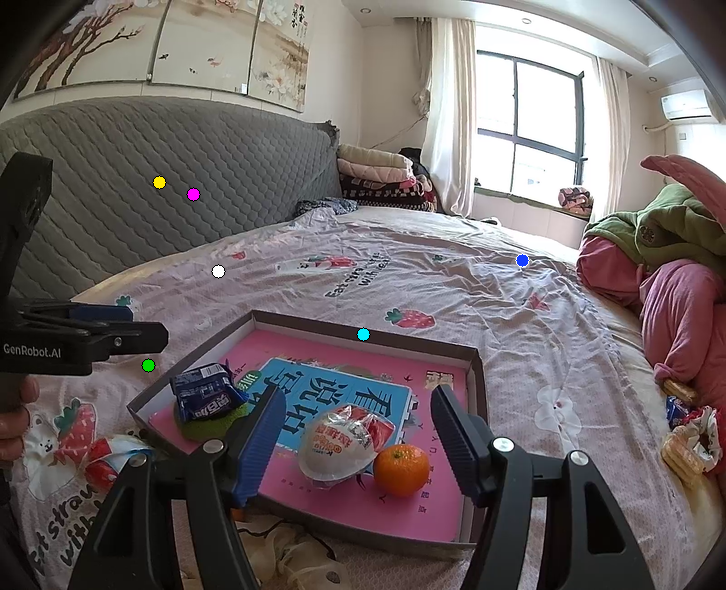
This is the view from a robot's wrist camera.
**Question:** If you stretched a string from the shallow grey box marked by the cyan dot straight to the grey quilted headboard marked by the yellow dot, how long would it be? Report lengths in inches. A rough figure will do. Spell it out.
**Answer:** thirty-two inches

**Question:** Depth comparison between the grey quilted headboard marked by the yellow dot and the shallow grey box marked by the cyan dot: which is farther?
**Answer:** the grey quilted headboard

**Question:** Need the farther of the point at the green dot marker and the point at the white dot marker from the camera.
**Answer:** the point at the white dot marker

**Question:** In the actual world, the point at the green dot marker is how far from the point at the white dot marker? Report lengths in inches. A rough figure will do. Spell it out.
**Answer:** twelve inches

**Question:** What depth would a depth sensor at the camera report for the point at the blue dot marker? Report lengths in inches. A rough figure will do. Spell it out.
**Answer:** twenty-eight inches

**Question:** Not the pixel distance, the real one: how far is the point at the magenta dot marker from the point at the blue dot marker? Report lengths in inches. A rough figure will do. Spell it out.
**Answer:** forty-two inches

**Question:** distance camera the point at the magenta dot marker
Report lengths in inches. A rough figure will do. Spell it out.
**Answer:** thirty inches

